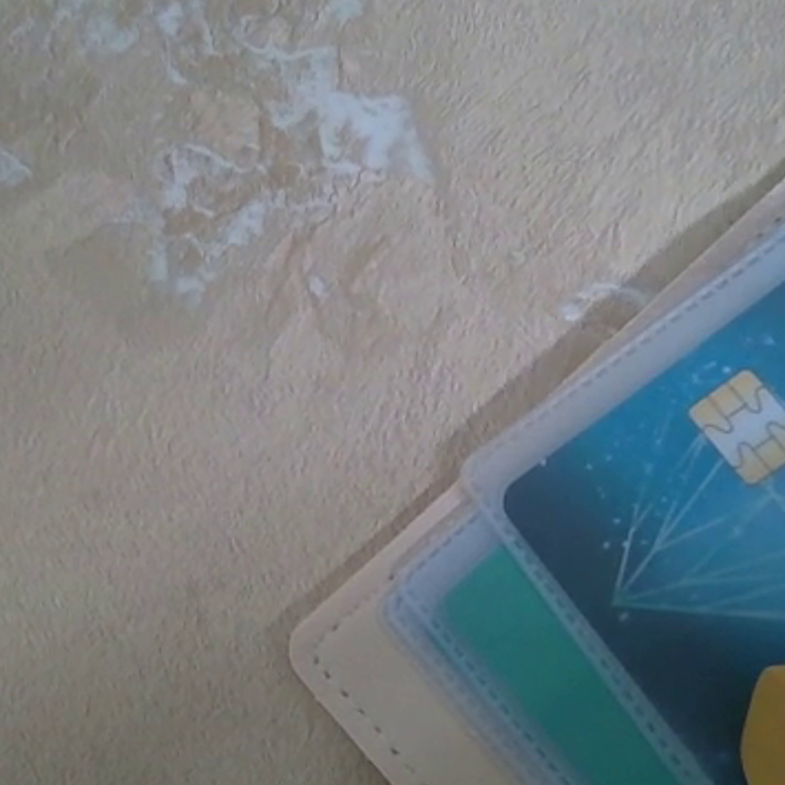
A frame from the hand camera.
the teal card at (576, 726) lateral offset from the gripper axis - 3.2 cm right
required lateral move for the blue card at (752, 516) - Right
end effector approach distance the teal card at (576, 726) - 0.7 cm
